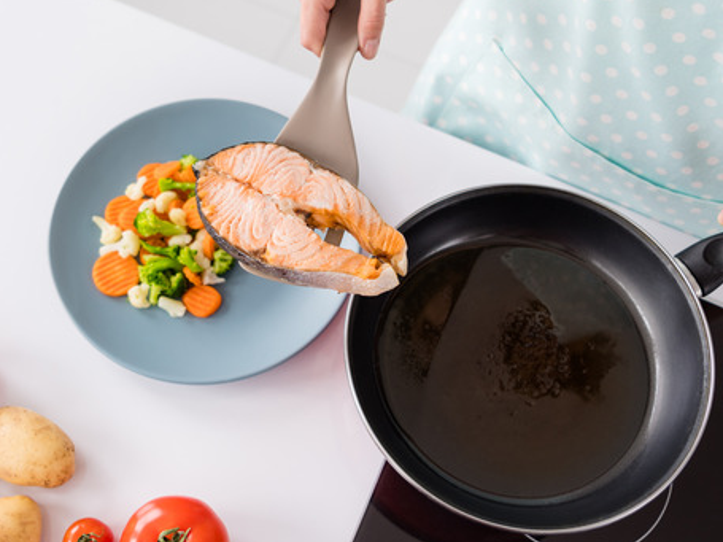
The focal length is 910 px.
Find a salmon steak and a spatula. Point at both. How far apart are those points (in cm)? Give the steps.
Salmon steak: pixel (291, 216), depth ≈ 66.7 cm
Spatula: pixel (329, 100), depth ≈ 70.2 cm
Gap in the image plane ≈ 9.4 cm
Depth gap = 70.2 - 66.7 = 3.5 cm
Straight-line distance = √(gap in the image plane² + depth gap²) = √(9.4² + 3.5²) = 10.0 cm
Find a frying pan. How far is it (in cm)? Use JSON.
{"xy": [541, 356], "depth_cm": 70.3}
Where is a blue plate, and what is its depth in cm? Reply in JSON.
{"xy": [151, 331], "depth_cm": 73.0}
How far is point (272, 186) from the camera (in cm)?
67.8
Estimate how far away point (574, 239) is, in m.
0.743
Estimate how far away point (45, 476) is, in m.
0.677
